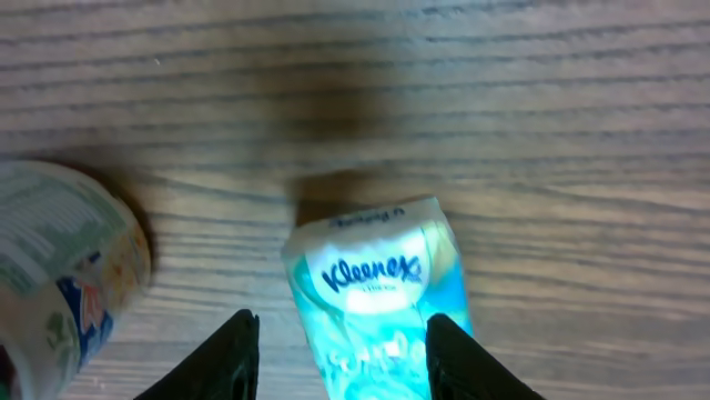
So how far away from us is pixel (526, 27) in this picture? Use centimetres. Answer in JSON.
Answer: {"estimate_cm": 10.9}
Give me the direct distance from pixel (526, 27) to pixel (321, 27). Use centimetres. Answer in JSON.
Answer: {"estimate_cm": 6.3}
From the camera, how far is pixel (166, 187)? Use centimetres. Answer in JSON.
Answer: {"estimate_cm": 12.5}
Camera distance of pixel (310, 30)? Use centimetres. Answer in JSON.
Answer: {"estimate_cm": 10.9}
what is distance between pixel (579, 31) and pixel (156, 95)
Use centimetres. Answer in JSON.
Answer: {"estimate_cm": 13.4}
